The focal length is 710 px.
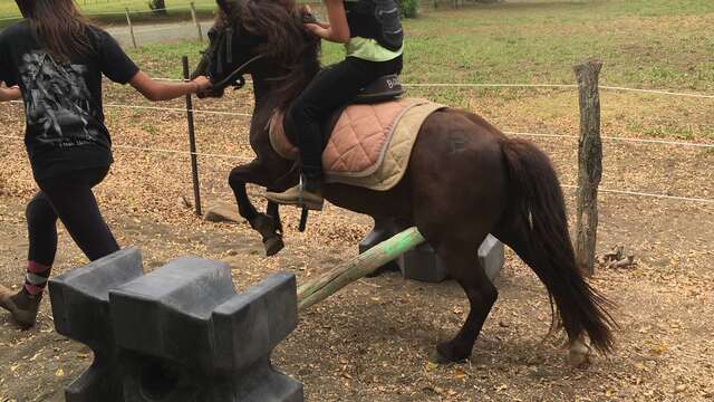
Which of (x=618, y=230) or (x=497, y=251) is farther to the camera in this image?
(x=618, y=230)

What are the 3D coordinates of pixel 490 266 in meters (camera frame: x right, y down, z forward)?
(0.90, 0.44, 4.77)

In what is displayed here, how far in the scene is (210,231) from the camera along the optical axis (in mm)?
6223

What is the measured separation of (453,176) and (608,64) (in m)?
11.0

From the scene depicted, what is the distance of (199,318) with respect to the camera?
2.38m

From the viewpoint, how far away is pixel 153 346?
8.17 ft

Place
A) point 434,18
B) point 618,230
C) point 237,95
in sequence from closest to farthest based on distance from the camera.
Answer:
point 618,230 < point 237,95 < point 434,18

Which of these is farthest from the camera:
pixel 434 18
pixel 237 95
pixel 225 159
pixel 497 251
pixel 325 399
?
pixel 434 18

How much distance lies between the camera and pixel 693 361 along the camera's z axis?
3670 millimetres

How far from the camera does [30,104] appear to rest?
328cm

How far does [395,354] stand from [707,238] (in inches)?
129

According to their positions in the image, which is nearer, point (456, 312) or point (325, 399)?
point (325, 399)

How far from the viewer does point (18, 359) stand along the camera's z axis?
3814 mm

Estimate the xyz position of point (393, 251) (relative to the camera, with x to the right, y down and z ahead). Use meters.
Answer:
(0.20, 0.28, 3.88)

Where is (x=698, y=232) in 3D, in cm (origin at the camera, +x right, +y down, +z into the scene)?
(283, 26, 586)

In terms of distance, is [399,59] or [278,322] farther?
[399,59]

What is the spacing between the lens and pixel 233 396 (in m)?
2.56

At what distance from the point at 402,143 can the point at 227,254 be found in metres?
2.42

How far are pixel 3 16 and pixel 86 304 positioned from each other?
105 ft

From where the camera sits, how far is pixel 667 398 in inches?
132

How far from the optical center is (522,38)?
18594 millimetres

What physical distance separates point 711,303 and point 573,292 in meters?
1.36

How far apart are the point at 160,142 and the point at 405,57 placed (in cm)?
768
